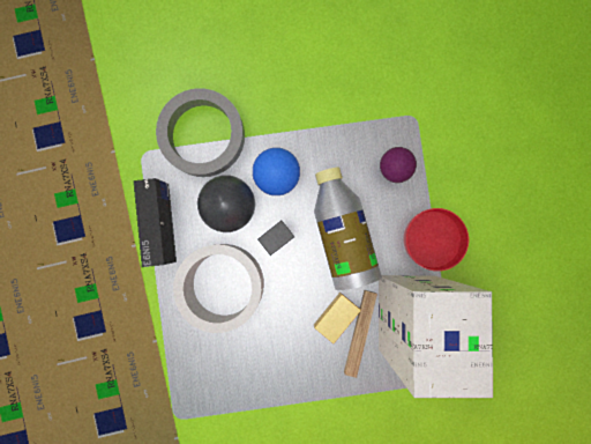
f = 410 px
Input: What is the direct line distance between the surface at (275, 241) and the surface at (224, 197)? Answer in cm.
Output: 7.2 cm.
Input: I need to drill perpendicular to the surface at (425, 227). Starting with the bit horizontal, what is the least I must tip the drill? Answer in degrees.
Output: 90 deg.
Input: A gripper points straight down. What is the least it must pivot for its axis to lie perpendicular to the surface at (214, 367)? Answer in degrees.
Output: 0 deg.
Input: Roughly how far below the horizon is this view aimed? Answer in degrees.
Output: 88 deg.
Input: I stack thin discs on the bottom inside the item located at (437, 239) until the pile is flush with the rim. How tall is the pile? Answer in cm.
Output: 1.8 cm.
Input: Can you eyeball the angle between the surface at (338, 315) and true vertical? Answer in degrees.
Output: 90 deg.
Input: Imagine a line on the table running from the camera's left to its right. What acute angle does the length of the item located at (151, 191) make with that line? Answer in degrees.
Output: 84 deg.
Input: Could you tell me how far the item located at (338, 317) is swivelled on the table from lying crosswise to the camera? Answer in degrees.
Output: 51 deg.
